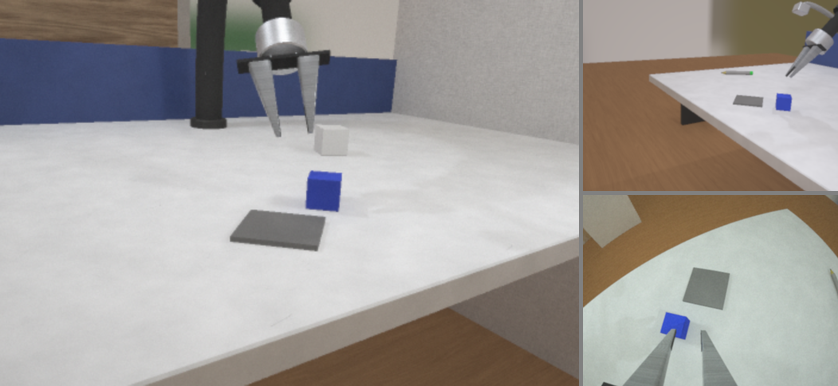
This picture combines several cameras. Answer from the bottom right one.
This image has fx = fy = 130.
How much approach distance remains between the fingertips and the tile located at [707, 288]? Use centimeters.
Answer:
12.3
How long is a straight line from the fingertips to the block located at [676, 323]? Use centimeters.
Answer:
5.9
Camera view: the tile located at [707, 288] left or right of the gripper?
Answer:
right
